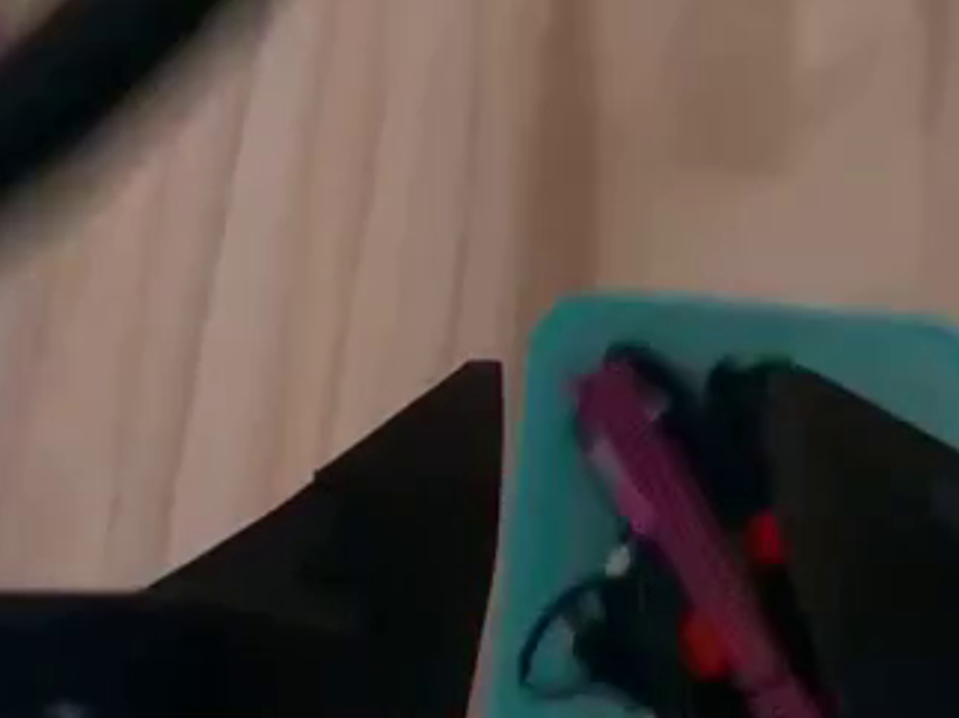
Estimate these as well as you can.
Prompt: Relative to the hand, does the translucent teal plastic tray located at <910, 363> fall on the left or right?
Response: right

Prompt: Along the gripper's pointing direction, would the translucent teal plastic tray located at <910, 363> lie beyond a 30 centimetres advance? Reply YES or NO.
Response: NO

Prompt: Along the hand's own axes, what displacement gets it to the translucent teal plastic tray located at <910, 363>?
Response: 10.1 centimetres right, 8.4 centimetres down, 18.5 centimetres forward

